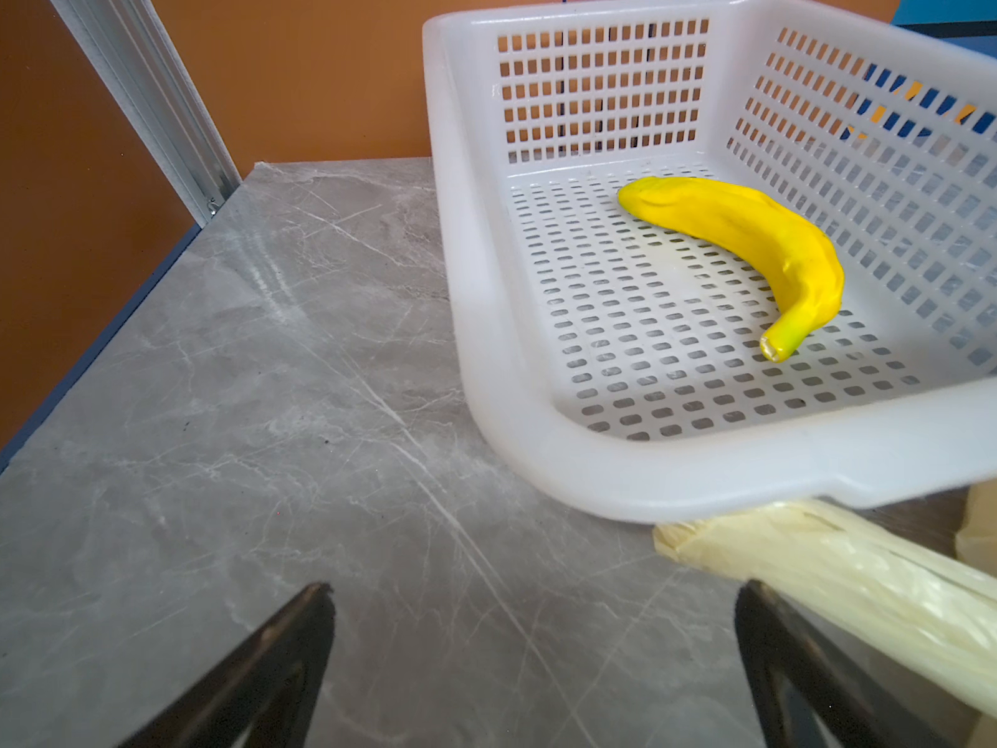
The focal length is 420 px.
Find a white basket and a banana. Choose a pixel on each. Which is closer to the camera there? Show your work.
White basket: at (968, 172), depth ≈ 19.9 cm
Banana: at (731, 216), depth ≈ 25.8 cm
Comparison: 19.9 < 25.8
Closer to the camera: white basket
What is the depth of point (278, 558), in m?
0.168
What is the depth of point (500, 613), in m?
0.154
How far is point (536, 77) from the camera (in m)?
0.318
